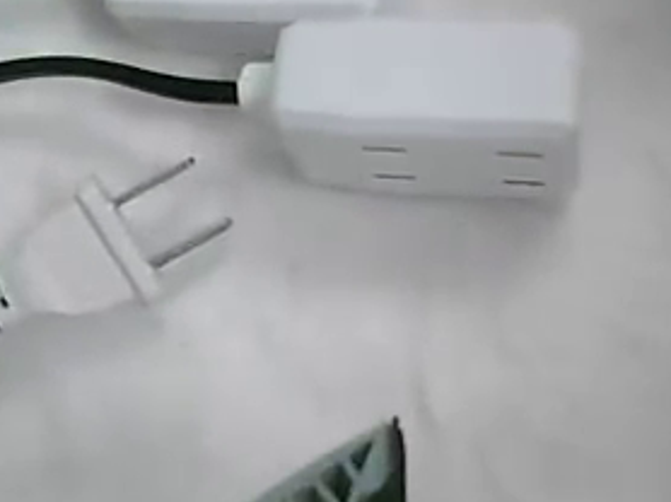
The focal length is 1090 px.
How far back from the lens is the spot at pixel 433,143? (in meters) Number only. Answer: 0.160
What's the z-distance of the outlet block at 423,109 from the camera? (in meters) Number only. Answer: 0.157
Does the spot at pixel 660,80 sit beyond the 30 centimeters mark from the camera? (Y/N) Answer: N.
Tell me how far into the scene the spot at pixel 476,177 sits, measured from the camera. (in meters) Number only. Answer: 0.169
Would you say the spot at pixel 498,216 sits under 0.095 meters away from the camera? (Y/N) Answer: N.
